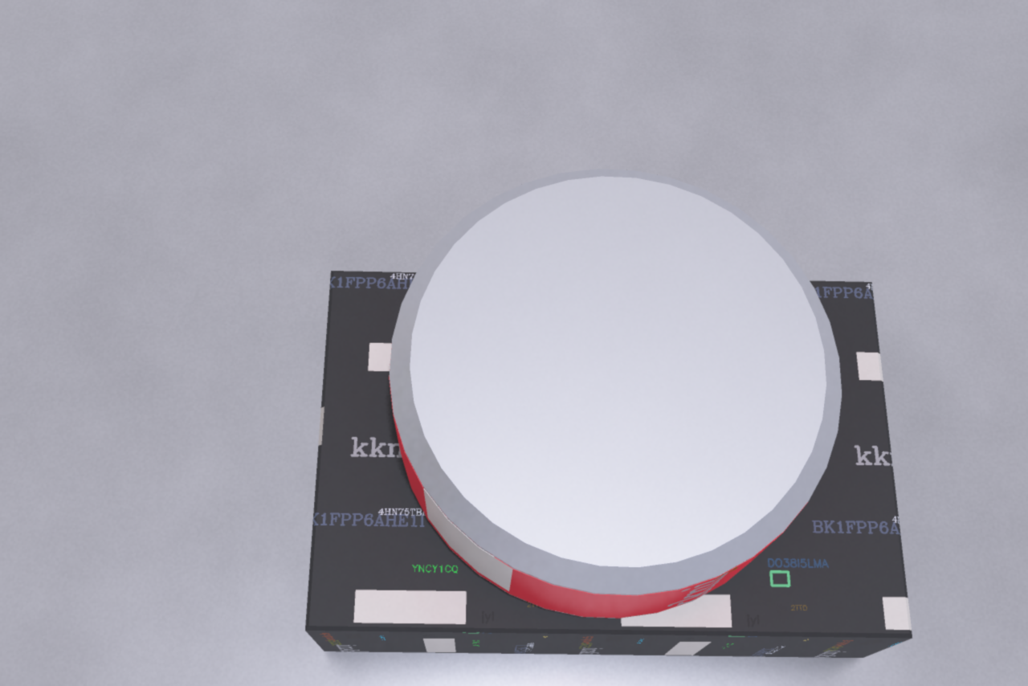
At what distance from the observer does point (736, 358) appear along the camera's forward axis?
0.219 m

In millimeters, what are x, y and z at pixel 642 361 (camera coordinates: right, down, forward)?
(24, 3, 219)

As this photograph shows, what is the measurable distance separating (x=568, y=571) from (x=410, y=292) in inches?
2.38

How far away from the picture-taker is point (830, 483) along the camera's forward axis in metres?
0.248

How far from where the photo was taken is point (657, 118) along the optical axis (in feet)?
1.047

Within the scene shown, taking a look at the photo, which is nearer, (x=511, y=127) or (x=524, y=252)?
(x=524, y=252)

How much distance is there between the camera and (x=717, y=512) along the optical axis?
20.9 centimetres

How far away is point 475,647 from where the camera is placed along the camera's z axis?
0.840ft

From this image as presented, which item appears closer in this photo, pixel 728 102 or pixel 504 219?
pixel 504 219

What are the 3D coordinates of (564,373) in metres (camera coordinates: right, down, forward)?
(0.009, 0.006, 0.217)

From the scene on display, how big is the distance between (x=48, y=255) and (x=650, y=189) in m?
0.159

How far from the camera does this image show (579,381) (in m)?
0.217

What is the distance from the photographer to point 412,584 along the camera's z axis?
9.33 inches

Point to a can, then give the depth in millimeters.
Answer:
(612, 391), 216 millimeters

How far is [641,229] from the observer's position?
0.229 meters

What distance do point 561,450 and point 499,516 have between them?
1.6 cm

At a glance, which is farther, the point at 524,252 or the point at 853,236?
the point at 853,236

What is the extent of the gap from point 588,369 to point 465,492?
3.2 centimetres
